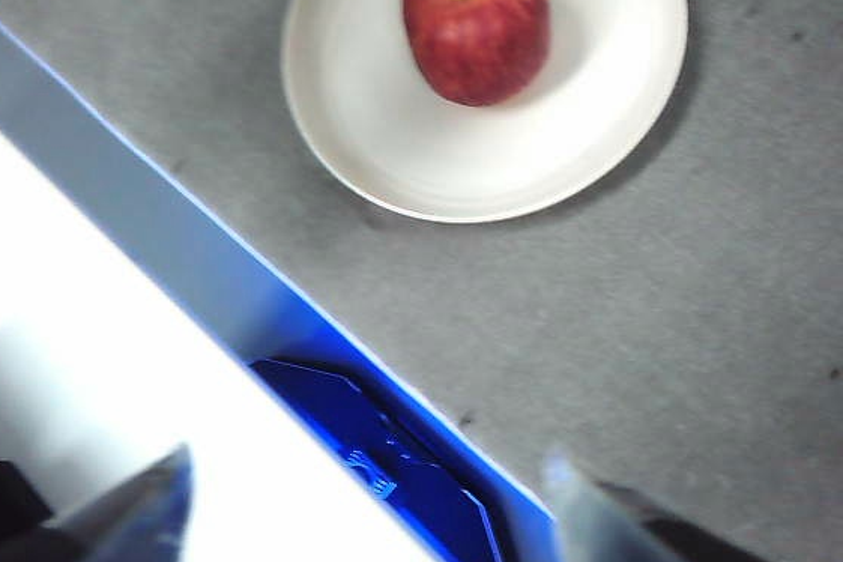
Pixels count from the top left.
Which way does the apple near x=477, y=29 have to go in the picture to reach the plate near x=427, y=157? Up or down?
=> down
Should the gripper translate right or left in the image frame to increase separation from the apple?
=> left
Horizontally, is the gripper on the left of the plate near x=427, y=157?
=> yes
